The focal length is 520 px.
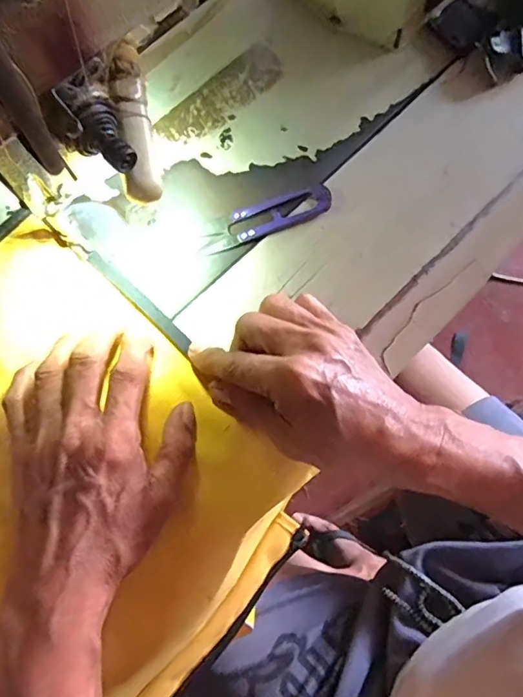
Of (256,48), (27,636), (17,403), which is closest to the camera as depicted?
(27,636)

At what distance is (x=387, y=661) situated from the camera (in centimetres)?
42.6

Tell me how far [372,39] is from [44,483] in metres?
0.382

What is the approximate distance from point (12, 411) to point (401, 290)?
0.824 ft

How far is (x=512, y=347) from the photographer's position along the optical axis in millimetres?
1149

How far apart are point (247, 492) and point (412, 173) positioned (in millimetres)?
246

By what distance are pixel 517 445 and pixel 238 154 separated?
0.868 ft

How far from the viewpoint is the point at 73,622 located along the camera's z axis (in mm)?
252

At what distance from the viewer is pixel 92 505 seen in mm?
261

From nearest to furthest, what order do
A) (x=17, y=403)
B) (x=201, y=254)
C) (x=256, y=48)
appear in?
(x=17, y=403) → (x=201, y=254) → (x=256, y=48)

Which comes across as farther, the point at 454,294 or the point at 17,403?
the point at 454,294

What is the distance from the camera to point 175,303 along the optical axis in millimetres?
341

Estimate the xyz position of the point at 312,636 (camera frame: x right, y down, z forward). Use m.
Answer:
(0.045, 0.252, 0.454)

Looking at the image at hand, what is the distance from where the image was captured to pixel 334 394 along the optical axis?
26.1 cm

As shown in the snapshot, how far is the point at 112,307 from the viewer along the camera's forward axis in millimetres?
342

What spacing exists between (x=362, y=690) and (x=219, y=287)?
0.346 meters

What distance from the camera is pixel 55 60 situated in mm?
200

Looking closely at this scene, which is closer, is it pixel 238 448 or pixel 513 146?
pixel 238 448

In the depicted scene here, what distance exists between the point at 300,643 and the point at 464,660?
0.507ft

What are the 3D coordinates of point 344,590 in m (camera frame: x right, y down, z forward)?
(0.078, 0.228, 0.488)

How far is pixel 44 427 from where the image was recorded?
0.925ft

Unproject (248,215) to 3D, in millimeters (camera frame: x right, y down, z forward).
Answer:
(-9, -91, 356)
